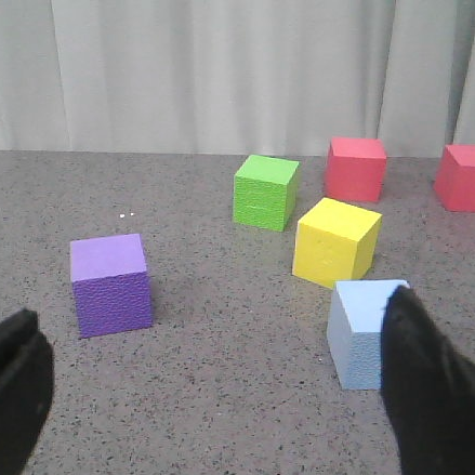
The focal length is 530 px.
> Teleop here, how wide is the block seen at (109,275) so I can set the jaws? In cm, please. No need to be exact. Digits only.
6
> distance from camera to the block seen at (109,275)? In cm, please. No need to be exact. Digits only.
42
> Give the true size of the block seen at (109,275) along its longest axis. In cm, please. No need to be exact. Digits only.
8
